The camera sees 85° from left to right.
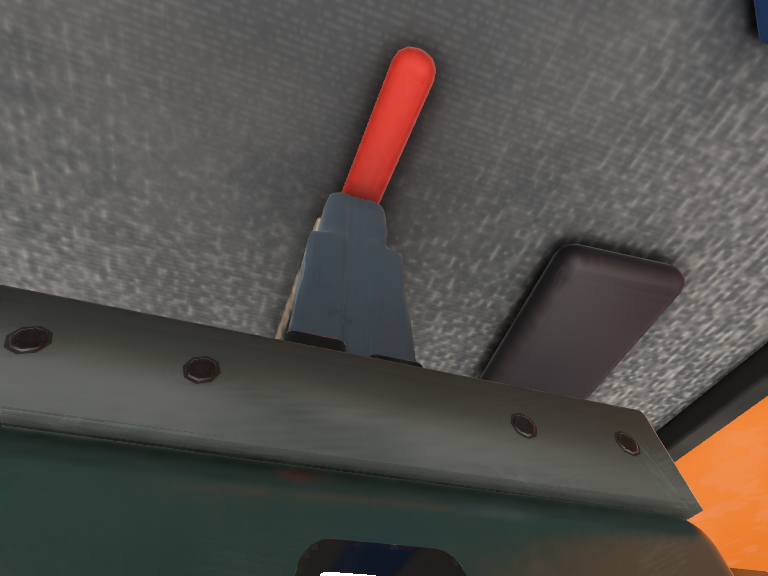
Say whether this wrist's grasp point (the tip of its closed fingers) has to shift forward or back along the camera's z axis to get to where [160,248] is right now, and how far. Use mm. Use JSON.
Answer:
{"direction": "forward", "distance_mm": 20}

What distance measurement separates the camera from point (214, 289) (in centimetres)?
18.4

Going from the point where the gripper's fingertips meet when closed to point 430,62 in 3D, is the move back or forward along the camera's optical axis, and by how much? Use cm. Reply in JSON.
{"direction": "back", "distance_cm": 2.8}

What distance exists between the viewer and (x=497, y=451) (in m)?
0.063

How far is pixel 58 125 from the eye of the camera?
5.49 inches

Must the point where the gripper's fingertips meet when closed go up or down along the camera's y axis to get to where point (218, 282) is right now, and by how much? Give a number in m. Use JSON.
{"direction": "down", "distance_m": 0.022}

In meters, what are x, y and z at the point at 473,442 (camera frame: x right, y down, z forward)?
(0.013, 0.023, 0.062)

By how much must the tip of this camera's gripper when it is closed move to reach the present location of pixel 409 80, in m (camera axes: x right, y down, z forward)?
(0.020, -0.037, -0.028)

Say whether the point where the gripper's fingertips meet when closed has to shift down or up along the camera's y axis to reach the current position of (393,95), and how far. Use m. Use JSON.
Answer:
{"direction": "up", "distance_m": 0.034}

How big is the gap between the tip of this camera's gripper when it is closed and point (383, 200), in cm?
1.8

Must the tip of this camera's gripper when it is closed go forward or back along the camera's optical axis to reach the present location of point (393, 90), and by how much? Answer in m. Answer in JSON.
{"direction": "back", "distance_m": 0.025}

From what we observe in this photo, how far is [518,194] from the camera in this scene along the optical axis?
0.161 metres

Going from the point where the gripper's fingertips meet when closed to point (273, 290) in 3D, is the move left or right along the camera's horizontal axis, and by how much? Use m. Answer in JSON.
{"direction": "left", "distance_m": 0.037}

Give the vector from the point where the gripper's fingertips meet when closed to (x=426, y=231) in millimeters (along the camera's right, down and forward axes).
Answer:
(29, 1, 20)

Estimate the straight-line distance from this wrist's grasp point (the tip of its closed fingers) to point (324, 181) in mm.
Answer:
19

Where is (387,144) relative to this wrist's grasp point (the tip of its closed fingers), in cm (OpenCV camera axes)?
(1.3, -2.2, -1.6)

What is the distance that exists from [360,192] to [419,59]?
0.044 metres

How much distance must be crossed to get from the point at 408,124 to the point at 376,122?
10mm

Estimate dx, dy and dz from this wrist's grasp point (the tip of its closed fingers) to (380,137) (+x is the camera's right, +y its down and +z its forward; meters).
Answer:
(0.011, -0.024, -0.017)
